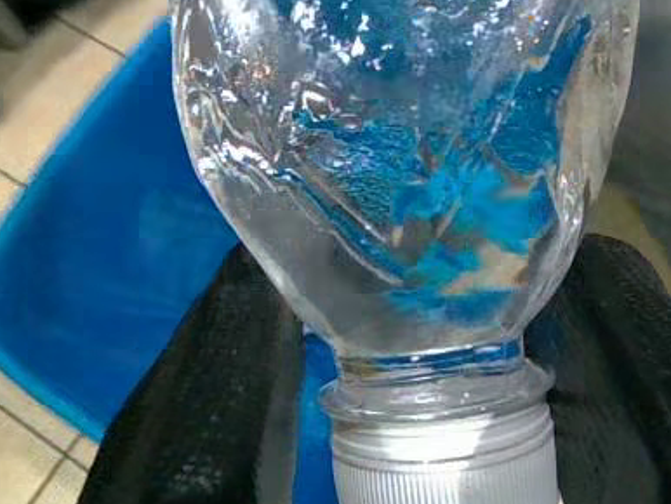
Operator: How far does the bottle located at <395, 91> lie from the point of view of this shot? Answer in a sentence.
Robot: The bottle located at <395, 91> is at a depth of 0.072 metres.
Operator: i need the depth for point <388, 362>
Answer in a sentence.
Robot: Seen from the camera, point <388, 362> lies at a depth of 0.078 metres.
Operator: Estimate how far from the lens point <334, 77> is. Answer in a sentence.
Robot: Relative to the camera, point <334, 77> sits at a depth of 0.073 metres.
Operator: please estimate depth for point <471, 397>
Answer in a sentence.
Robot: The depth at point <471, 397> is 0.075 metres.
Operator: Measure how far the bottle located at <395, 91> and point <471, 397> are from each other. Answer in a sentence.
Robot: The distance of the bottle located at <395, 91> from point <471, 397> is about 0.033 metres.
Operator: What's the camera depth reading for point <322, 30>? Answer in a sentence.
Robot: Point <322, 30> is at a depth of 0.074 metres.
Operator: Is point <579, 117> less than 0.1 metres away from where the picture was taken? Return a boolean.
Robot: True
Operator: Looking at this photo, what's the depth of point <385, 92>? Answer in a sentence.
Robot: In camera coordinates, point <385, 92> has a depth of 0.072 metres.
